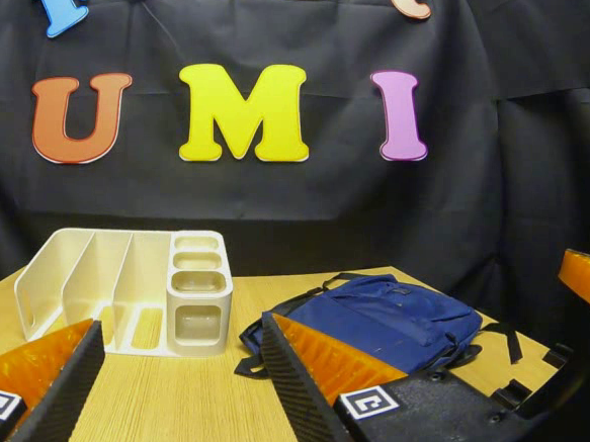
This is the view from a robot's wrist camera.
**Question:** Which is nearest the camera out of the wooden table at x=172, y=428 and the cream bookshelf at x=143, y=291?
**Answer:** the wooden table

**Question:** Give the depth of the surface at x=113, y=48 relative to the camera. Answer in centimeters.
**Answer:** 66cm

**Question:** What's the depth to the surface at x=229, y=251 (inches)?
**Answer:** 33in

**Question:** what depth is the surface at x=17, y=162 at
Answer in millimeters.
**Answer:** 615mm

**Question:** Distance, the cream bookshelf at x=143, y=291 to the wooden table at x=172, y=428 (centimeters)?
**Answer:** 38cm

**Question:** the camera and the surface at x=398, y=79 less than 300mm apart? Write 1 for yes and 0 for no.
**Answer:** 0

